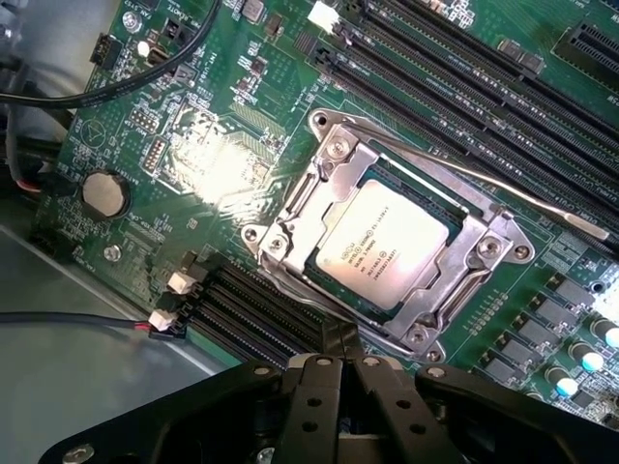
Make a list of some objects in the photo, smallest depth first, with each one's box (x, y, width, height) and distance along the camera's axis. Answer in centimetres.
1. metal screw: [427, 367, 19, 11]; 10.6 cm
2. black cable: [0, 0, 222, 109]; 13.2 cm
3. black memory slot: [381, 0, 238, 152]; 13.4 cm
4. black memory slot: [362, 12, 257, 165]; 13.5 cm
5. black memory slot: [345, 36, 274, 182]; 13.8 cm
6. cylindrical capacitor: [591, 318, 28, 30]; 14.2 cm
7. black cable: [0, 311, 148, 18]; 14.3 cm
8. cylindrical capacitor: [569, 342, 35, 30]; 14.3 cm
9. metal screw: [477, 237, 25, 22]; 14.4 cm
10. cylindrical capacitor: [545, 366, 33, 31]; 14.7 cm
11. metal screw: [515, 246, 15, 14]; 14.8 cm
12. metal screw: [122, 12, 20, 22]; 15.3 cm
13. green motherboard: [33, 0, 586, 421]; 16.0 cm
14. metal screw: [103, 245, 19, 17]; 17.9 cm

